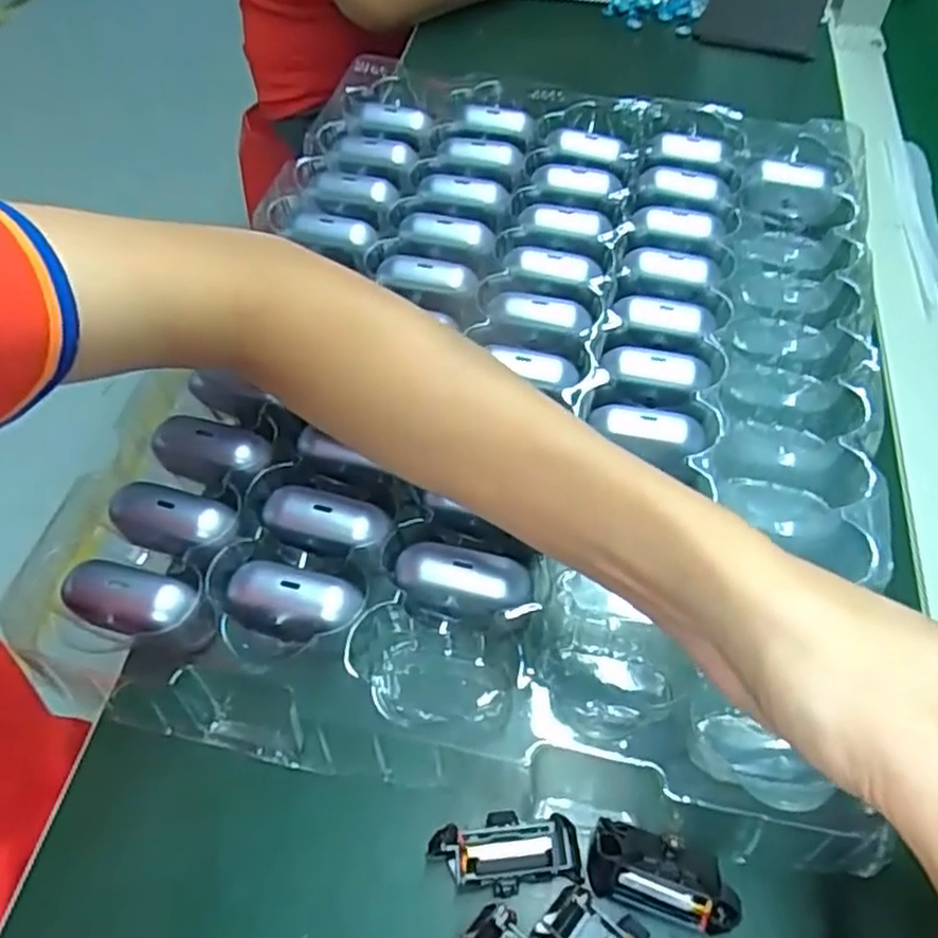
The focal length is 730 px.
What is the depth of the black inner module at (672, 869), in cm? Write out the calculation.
Edge pixels: (588, 850), (741, 905)
Real size: about 5.9 cm
Apparent size = sqrt((741 - 588)^2 + (905 - 850)^2) = 163 px
Distance = focal length * real size / apparent size = 730 * 5.9 / 163 = 26.4 cm
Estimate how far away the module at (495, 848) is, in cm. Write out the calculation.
Edge pixels: (427, 858), (575, 827)
Real size: about 5.6 cm
Apparent size = sqrt((575 - 427)^2 + (858 - 827)^2) = 151 px
Distance = focal length * real size / apparent size = 730 * 5.6 / 151 = 27.1 cm
